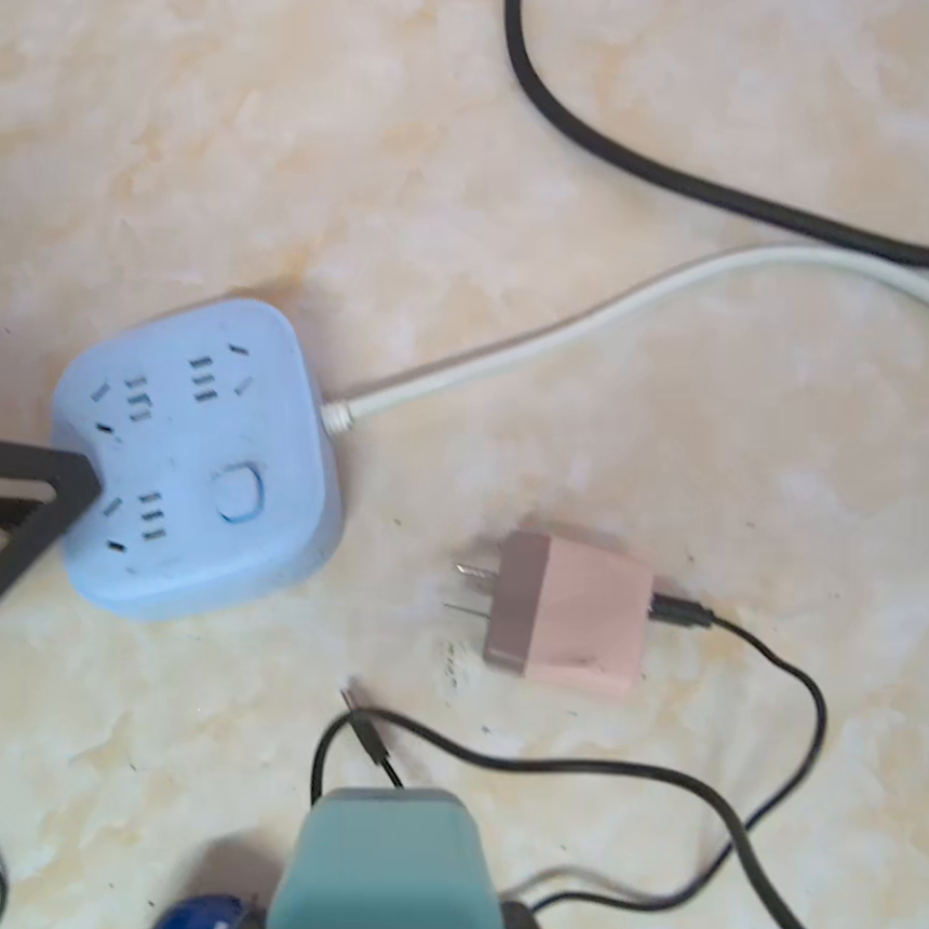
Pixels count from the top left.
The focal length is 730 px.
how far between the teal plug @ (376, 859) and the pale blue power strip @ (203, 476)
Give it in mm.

188 millimetres.

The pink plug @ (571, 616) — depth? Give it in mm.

221 millimetres.

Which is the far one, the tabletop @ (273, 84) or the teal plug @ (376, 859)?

The tabletop.

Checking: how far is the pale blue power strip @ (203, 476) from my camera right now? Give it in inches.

9.9 inches.

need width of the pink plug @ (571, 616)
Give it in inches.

1.9 inches.

